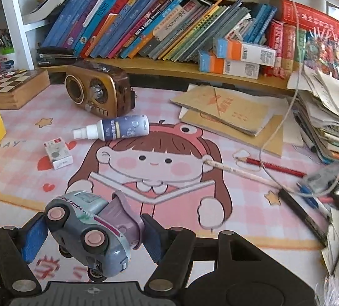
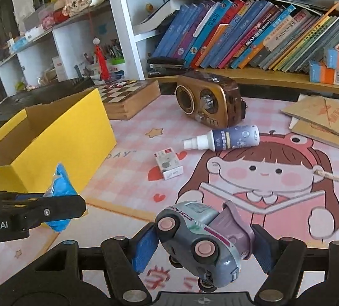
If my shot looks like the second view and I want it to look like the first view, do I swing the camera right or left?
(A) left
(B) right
B

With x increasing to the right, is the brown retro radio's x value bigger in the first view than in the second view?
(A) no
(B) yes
A

